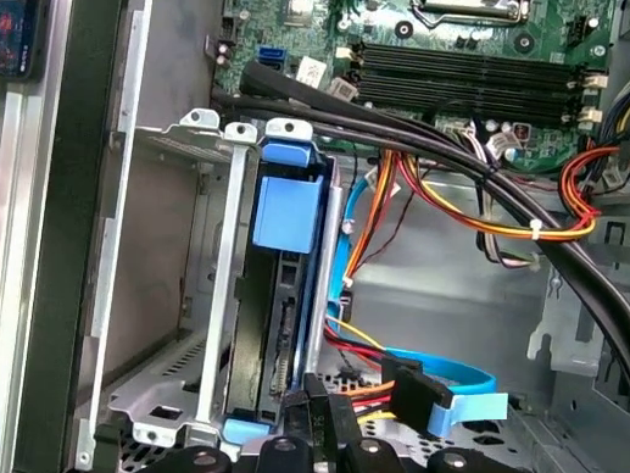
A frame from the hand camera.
What's the distance from my viewpoint to the disk at (x=286, y=215)? (Unit: cm) Digits only. 17.9
Looking at this photo, what's the depth of point (x=591, y=394)? (Unit: cm) Digits only. 27.4
Looking at this photo, what's the depth of point (x=135, y=324)? (Unit: cm) Digits only. 25.0
Tell which is farther away: point (x=485, y=77) or point (x=609, y=450). point (x=485, y=77)
What's the range from the camera to point (x=317, y=66)? (Unit: cm) Digits only. 24.7
Could you estimate how far point (x=221, y=145) is from the camera? (Unit: cm) Digits only. 21.6
